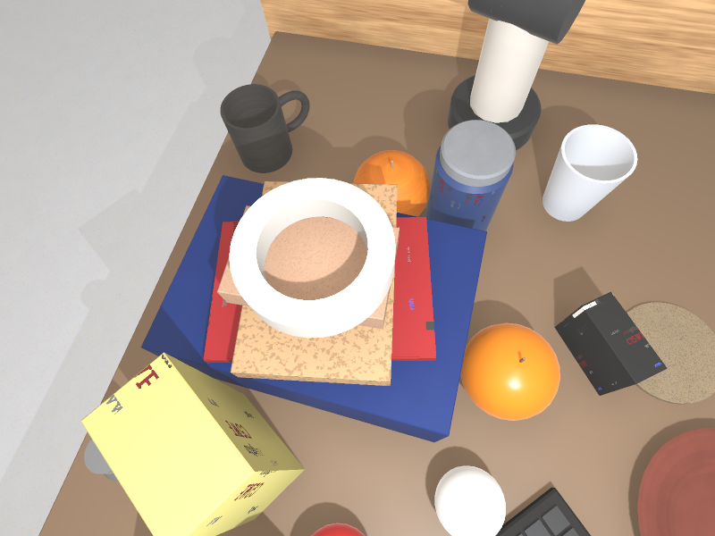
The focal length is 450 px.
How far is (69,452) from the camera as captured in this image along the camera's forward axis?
105.3 centimetres

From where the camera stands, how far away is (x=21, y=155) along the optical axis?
142.5 cm

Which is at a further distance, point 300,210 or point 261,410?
point 261,410

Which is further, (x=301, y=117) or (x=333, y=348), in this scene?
(x=301, y=117)

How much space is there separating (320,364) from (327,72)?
1.456 ft

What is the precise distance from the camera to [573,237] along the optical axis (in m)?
0.492

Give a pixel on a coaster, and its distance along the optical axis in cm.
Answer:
(677, 352), 43.2 cm

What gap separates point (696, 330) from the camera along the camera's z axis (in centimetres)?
44.0

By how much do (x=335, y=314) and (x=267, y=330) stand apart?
73mm

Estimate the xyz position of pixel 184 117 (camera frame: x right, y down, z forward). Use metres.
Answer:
(-0.563, -0.490, 1.456)

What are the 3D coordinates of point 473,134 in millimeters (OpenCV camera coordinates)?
(100, -116, 388)

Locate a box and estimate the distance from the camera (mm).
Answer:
(609, 345), 375 mm

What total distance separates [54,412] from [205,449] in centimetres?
109.3

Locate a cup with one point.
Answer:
(592, 161)

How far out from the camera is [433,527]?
387 millimetres

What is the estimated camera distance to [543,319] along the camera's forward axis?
0.456 meters

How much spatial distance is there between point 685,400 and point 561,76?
1.357 feet

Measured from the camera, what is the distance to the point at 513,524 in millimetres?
372

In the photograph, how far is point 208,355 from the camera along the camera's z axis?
346 millimetres

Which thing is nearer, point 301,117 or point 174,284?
point 174,284

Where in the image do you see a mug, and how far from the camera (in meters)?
(267, 138), 0.496 meters
